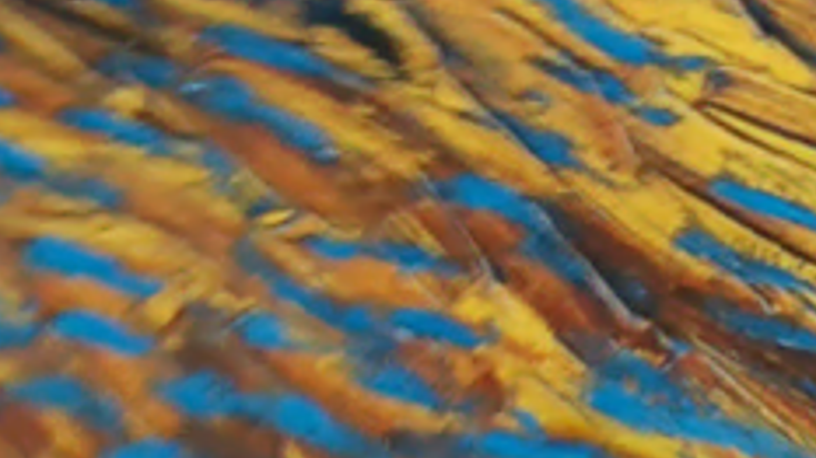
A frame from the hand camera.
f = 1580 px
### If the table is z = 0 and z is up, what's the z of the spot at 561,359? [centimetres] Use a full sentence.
Measured up from the table, the spot at 561,359 is at 0.0cm.

